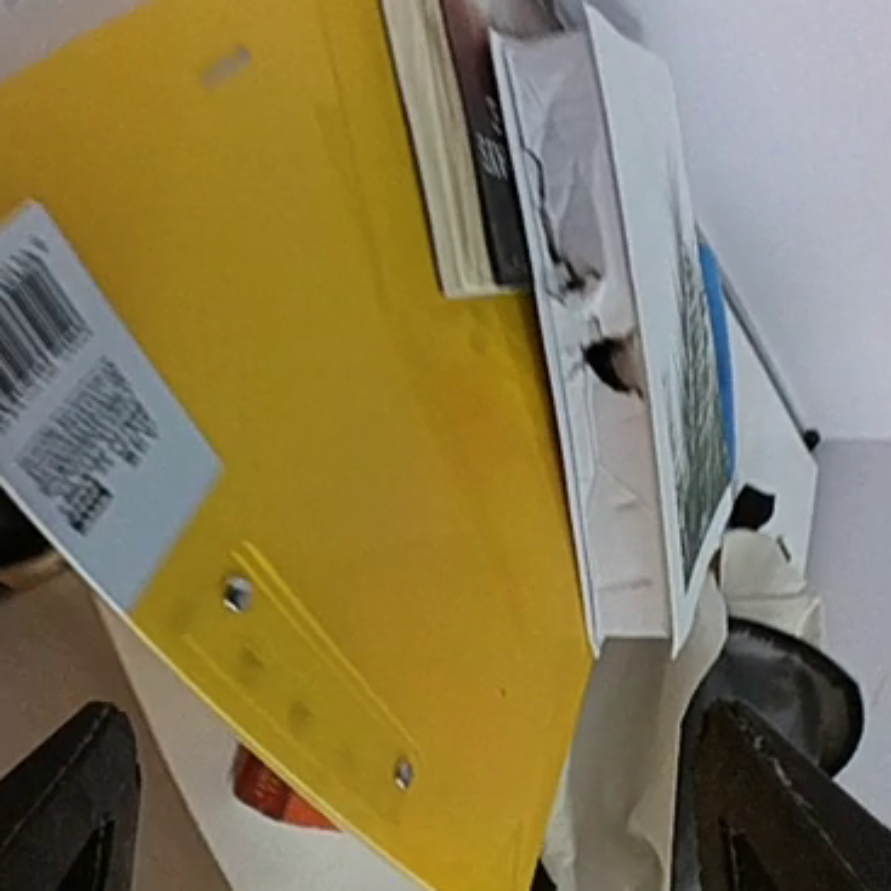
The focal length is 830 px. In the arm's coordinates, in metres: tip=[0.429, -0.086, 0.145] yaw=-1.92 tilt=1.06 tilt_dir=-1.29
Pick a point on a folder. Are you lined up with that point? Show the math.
Folder: at (362, 588)
Going straight down, the gripper lands at: (38, 607)
Error right in the image ≈ 0.090 m
Error up in the image ≈ -0.008 m, after correcting for the viewing angle (in raw pixels, the point is above the landing spot)
Image right, in the arm's axes = (cos(yaw), sin(yaw)) = (cos(-1.92), sin(-1.92)) = (-0.342, -0.940)
Image up, in the arm's axes = (-sin(yaw), cos(yaw)) = (0.940, -0.342)
Move = error right · image right + error up · image up = 0.090 · (-0.342, -0.940) + (-0.008) · (0.940, -0.342) = (-0.038, -0.082) m
New position = tip + move = (0.429, -0.086) + (-0.038, -0.082) = (0.391, -0.168) m
Length of the move = √((-0.038)² + (-0.082)²) = 0.090 m
Lined up (within 0.02 m)? 0.090 ≥ 0.02, so no
